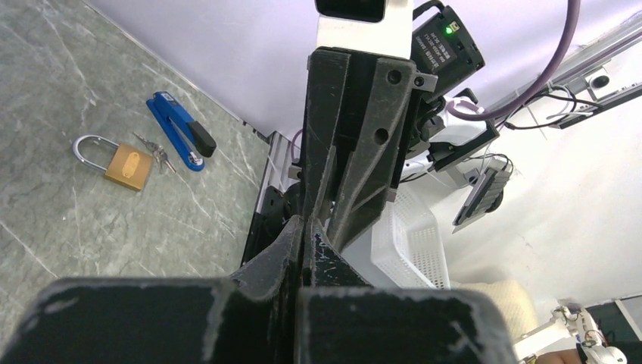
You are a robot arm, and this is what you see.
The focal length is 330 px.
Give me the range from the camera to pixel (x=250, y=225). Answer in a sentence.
As far as I can tell, pixel (x=250, y=225) is 61.7 centimeters from the camera.
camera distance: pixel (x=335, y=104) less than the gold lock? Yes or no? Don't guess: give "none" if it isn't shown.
Yes
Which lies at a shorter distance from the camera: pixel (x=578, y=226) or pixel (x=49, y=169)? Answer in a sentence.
Checking pixel (x=578, y=226) against pixel (x=49, y=169), the one with less depth is pixel (x=49, y=169).
